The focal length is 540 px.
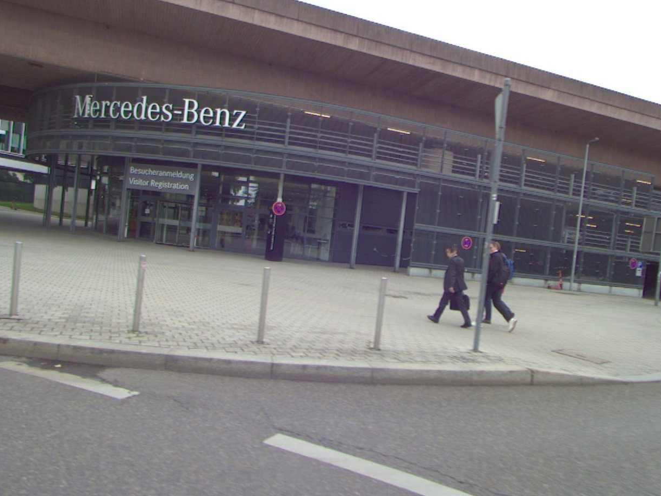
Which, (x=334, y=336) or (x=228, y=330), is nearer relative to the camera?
(x=228, y=330)

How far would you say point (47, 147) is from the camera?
27.9 metres

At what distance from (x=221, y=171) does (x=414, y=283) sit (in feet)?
38.9

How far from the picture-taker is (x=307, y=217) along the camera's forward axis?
92.6ft

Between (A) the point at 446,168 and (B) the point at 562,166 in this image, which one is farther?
(B) the point at 562,166

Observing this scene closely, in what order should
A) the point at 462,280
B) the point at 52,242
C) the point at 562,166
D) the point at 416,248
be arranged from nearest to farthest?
the point at 462,280 → the point at 52,242 → the point at 416,248 → the point at 562,166

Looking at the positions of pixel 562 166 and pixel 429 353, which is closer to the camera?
pixel 429 353

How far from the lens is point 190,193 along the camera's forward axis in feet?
83.9

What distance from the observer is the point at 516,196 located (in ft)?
94.0

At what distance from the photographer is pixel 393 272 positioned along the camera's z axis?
27.3m

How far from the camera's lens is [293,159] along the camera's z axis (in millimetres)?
24485

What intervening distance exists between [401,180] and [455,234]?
408 cm

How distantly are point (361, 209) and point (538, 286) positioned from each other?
1106 cm

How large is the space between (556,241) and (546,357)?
23.8 meters

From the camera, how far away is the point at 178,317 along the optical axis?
8204 millimetres

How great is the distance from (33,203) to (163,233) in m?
39.5

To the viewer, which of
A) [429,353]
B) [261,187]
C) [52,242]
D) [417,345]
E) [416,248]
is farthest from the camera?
[261,187]

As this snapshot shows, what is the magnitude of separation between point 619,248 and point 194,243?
24.2 meters

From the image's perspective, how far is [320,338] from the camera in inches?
296

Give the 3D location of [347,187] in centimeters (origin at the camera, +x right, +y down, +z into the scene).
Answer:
(94, -314, 2899)

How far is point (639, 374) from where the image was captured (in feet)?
27.3

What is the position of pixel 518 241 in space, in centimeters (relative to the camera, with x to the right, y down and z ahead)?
(1011, -31, 2863)

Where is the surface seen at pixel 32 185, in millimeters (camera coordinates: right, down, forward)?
(-39979, -8088, 72907)
